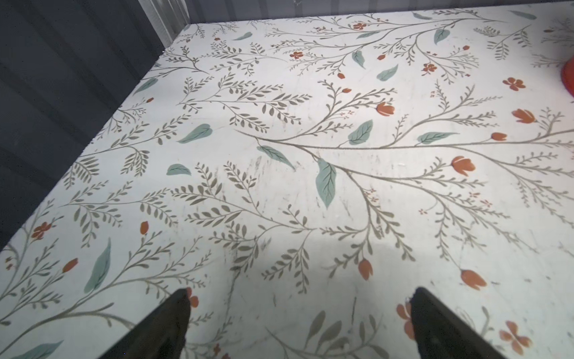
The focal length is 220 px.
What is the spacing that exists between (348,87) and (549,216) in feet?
0.56

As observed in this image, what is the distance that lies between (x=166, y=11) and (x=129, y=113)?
0.22m

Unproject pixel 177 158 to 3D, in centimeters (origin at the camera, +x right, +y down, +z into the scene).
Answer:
(-9.6, -1.8, 20.3)

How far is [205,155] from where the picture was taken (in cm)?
19.9

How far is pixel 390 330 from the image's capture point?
115 mm

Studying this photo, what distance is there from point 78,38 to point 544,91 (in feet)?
1.56

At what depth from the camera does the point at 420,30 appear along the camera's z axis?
252 mm

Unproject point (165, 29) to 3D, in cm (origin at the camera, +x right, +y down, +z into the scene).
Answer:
(-20.0, -23.2, 37.7)

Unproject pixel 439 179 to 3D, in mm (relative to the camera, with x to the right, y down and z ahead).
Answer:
(108, 0, 152)

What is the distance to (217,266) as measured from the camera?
0.15 m

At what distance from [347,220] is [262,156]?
3.34 inches

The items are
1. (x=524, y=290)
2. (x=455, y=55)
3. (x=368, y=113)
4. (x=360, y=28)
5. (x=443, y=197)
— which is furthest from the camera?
(x=360, y=28)

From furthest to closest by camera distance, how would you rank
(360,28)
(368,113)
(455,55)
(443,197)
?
(360,28) → (455,55) → (368,113) → (443,197)

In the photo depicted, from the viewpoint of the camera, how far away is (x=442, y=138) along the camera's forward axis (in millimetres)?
169

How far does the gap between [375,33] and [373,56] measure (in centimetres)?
4.6

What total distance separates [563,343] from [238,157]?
0.699ft

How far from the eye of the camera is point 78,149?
0.908 ft

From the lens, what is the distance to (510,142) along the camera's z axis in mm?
158

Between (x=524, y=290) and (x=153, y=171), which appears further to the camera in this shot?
(x=153, y=171)

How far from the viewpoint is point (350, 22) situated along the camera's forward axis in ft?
0.93

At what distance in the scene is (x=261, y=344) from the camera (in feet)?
0.40

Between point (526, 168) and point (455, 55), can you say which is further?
point (455, 55)

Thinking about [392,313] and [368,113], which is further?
[368,113]
